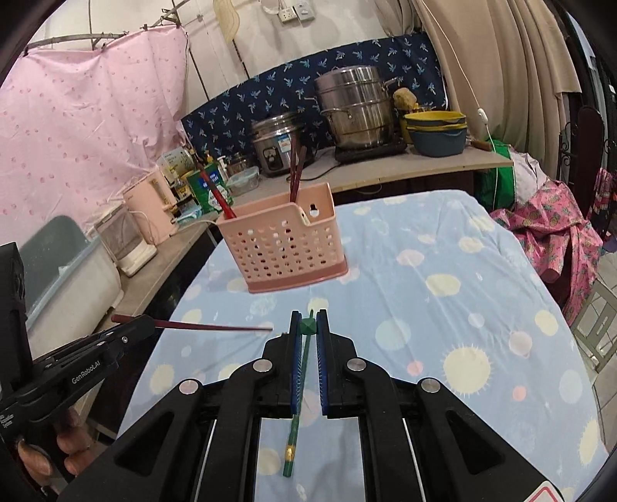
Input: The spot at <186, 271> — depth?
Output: 77.6 centimeters
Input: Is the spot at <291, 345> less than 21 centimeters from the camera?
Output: yes
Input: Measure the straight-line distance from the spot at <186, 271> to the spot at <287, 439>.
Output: 72.2 centimeters
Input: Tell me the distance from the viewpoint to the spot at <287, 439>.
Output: 20.7 centimeters
